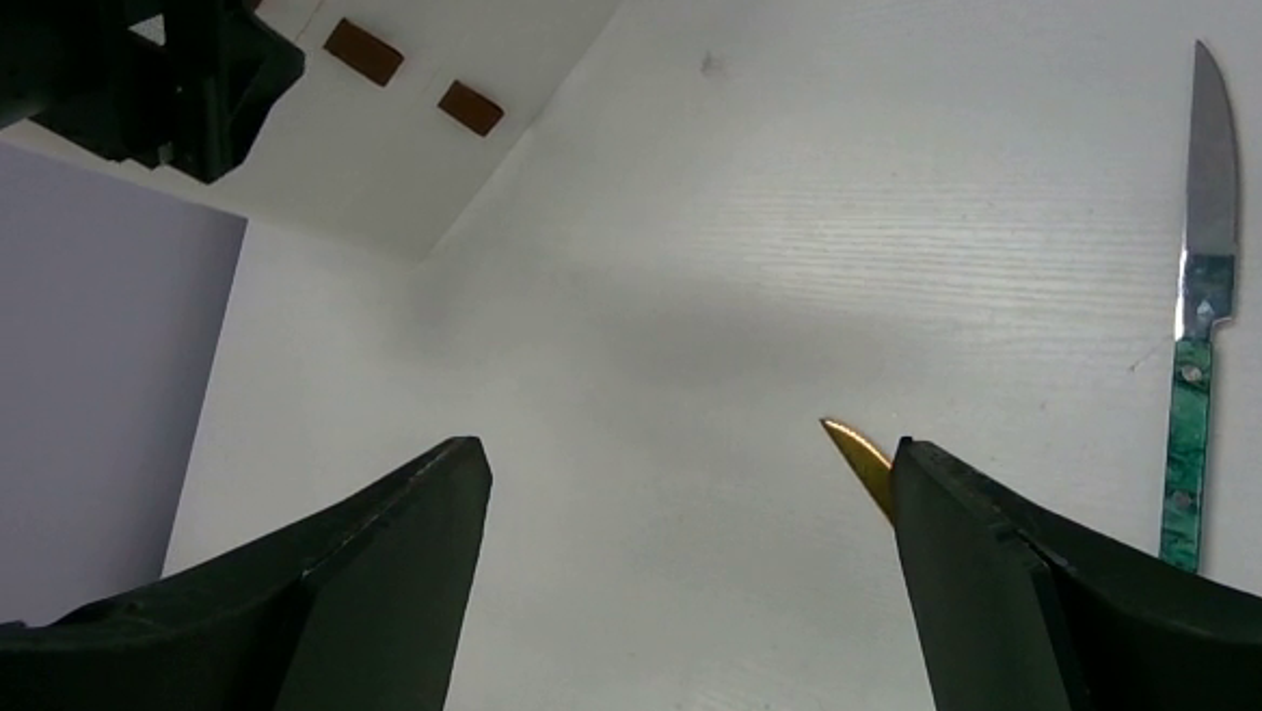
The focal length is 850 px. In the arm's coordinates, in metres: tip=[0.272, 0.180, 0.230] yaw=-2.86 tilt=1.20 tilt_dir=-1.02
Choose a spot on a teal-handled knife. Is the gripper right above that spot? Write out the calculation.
Teal-handled knife: pixel (1213, 163)
Spot straight below the gripper: (1023, 516)
Offset right in the image ≈ 0.082 m
Offset up in the image ≈ 0.128 m
Image right, in the arm's axes = (cos(yaw), sin(yaw)) = (cos(-2.86), sin(-2.86)) = (-0.961, -0.278)
Image up, in the arm's axes = (-sin(yaw), cos(yaw)) = (0.278, -0.961)
Move = offset right * image right + offset up * image up = 0.082 * (-0.961, -0.278) + 0.128 * (0.278, -0.961) = (-0.043, -0.146) m
Goal = tip + move = (0.272, 0.180) + (-0.043, -0.146) = (0.229, 0.034) m
Distance to move = sqrt((-0.043)^2 + (-0.146)^2) = 0.152 m
Lined up (within 0.02 m)? 0.152 >= 0.02, so no
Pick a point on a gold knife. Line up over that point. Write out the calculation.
Gold knife: pixel (871, 465)
Spot straight below the gripper: (1023, 516)
Offset right in the image ≈ -0.062 m
Offset up in the image ≈ 0.024 m
Image right, in the arm's axes = (cos(yaw), sin(yaw)) = (cos(-2.86), sin(-2.86)) = (-0.961, -0.278)
Image up, in the arm's axes = (-sin(yaw), cos(yaw)) = (0.278, -0.961)
Move = offset right * image right + offset up * image up = -0.062 * (-0.961, -0.278) + 0.024 * (0.278, -0.961) = (0.066, -0.006) m
Goal = tip + move = (0.272, 0.180) + (0.066, -0.006) = (0.338, 0.174) m
Distance to move = sqrt(0.066^2 + (-0.006)^2) = 0.066 m
Lined up before moving (within 0.02 m)? 0.066 >= 0.02, so no
